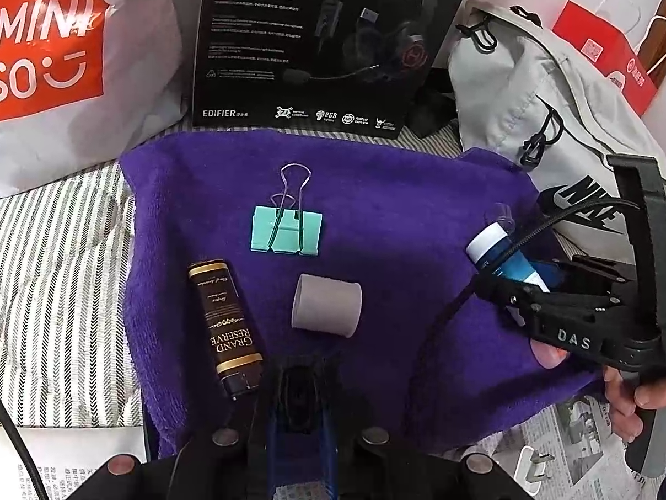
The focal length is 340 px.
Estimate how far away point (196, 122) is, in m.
0.261
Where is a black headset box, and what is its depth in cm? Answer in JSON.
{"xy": [331, 17], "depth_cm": 20.0}
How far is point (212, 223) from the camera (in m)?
0.204
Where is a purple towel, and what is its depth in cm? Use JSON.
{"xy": [402, 211], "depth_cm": 25.2}
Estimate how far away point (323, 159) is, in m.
0.233
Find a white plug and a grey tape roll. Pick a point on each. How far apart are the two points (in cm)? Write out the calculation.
White plug: pixel (531, 464), depth ≈ 16.5 cm
Grey tape roll: pixel (326, 304), depth ≈ 16.5 cm
Offset in the image plane ≈ 18.4 cm
Depth offset = 16.5 - 16.5 = 0.0 cm
Total distance = sqrt(offset in the image plane^2 + depth offset^2) = sqrt(18.4^2 + 0.0^2) = 18.4 cm
